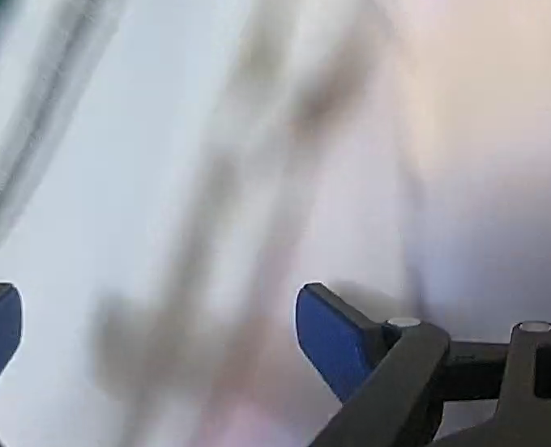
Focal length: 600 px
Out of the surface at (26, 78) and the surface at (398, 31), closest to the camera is the surface at (398, 31).
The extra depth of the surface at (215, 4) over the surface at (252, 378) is 0.075m.
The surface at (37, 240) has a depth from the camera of 0.274m.
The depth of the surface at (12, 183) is 0.312m.
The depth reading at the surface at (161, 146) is 0.239m.
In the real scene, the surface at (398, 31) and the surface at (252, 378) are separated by 0.114m, point to point.
